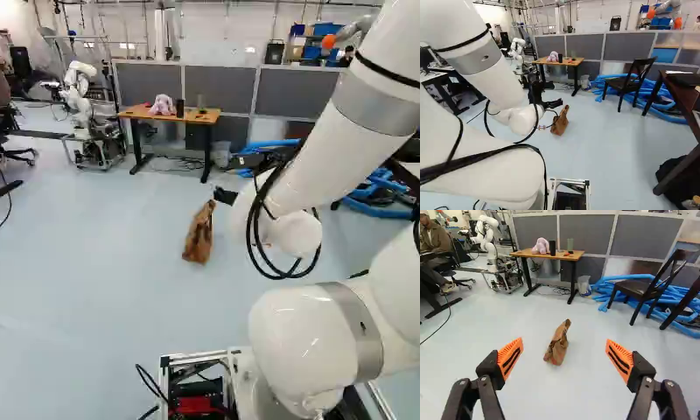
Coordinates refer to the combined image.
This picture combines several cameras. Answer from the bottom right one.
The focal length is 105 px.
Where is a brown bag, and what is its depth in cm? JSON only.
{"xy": [556, 345], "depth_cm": 89.0}
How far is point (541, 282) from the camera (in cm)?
234.7
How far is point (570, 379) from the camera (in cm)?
91.8
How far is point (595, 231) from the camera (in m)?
1.550
